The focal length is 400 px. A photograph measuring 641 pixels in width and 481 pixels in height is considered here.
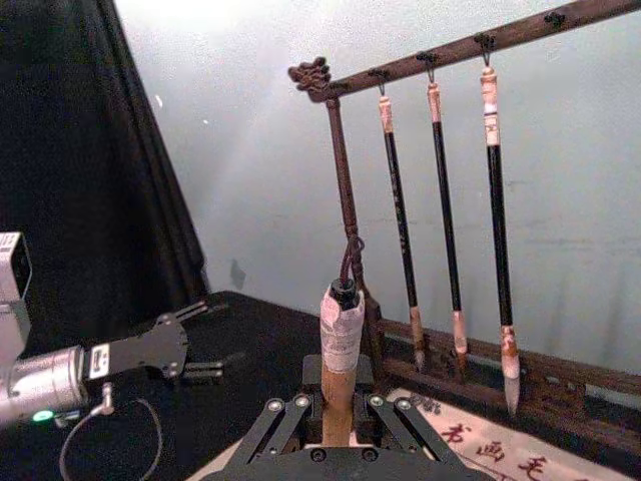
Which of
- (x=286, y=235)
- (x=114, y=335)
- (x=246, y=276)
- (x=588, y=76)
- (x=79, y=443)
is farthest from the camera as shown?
(x=114, y=335)

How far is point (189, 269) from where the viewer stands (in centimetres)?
96.6

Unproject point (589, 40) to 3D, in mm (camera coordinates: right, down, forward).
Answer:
(215, -159, 310)

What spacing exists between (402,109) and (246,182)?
36.8cm

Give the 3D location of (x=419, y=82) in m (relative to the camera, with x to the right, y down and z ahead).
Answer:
(0.109, -0.171, 0.425)

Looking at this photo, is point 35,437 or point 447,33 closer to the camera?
point 447,33

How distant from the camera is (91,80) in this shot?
86.4cm

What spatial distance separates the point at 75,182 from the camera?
85.5 cm

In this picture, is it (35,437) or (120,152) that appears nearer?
(35,437)

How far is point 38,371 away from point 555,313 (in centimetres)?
49.8

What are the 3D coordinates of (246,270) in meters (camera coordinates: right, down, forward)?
(-0.153, 0.062, 0.844)

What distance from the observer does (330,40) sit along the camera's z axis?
0.496m

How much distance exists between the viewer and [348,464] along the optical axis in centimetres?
9.3

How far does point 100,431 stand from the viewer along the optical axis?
19.83 inches

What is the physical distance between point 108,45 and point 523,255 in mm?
928

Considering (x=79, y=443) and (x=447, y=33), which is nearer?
(x=447, y=33)

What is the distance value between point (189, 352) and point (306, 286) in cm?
32.8

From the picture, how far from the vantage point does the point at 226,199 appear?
806mm

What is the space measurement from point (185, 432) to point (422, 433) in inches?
16.87

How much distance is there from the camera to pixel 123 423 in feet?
1.667

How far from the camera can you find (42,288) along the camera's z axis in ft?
2.721

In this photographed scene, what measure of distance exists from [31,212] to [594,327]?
97.6cm

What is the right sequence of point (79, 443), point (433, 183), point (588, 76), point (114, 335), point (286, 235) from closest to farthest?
point (588, 76), point (433, 183), point (79, 443), point (286, 235), point (114, 335)
